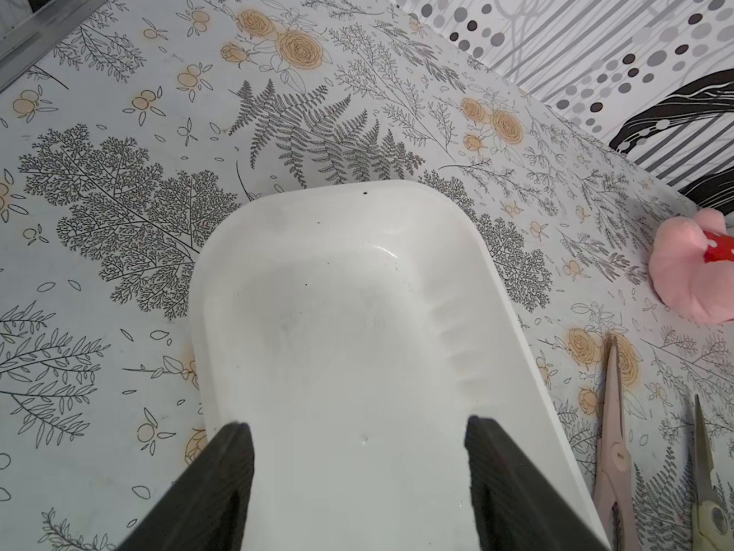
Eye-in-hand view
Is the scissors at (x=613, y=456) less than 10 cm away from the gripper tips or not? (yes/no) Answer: no
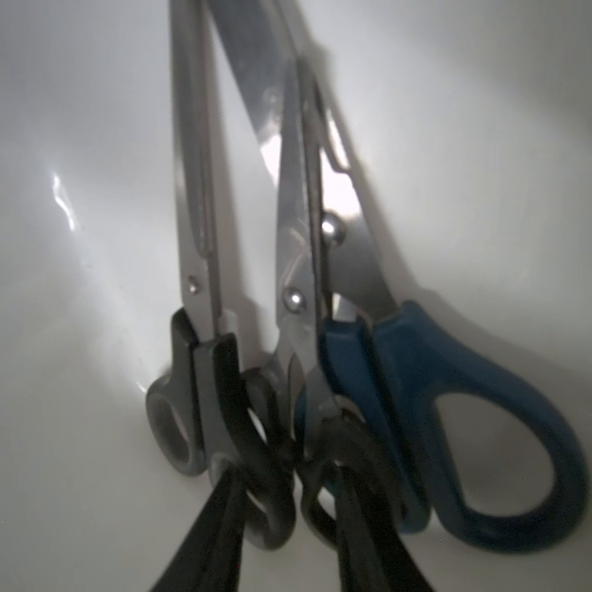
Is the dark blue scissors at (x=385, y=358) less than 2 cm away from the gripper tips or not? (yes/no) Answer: no
